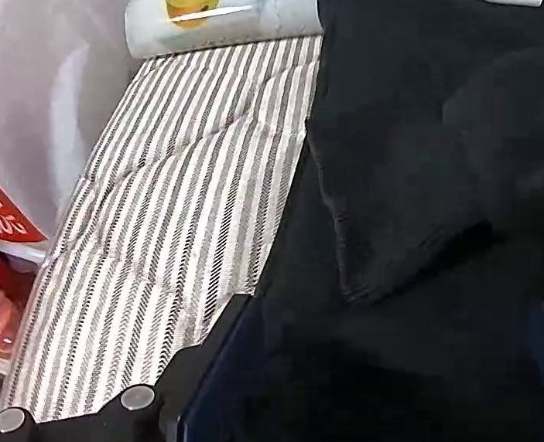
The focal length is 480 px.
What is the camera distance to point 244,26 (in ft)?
1.007

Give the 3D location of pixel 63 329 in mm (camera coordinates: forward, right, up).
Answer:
(205, -99, -51)

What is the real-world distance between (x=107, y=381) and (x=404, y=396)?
0.119m

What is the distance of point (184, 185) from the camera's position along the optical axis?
0.242 metres

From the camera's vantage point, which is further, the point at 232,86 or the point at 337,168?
the point at 232,86

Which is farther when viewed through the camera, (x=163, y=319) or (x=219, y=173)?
(x=219, y=173)

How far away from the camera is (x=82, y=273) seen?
0.223 m

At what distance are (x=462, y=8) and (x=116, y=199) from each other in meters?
0.208

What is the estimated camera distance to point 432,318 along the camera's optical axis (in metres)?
0.140

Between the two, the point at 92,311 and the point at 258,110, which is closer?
the point at 92,311

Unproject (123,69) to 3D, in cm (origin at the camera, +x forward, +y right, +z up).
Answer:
(36.4, -12.6, 11.8)

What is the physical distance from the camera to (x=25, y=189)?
0.349m

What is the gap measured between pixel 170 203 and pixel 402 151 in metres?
0.119

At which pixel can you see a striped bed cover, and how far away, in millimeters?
[174, 199], 237 millimeters

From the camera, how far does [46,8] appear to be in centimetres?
30.3

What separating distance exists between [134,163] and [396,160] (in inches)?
6.19

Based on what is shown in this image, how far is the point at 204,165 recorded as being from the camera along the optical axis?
247mm

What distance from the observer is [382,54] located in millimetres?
211
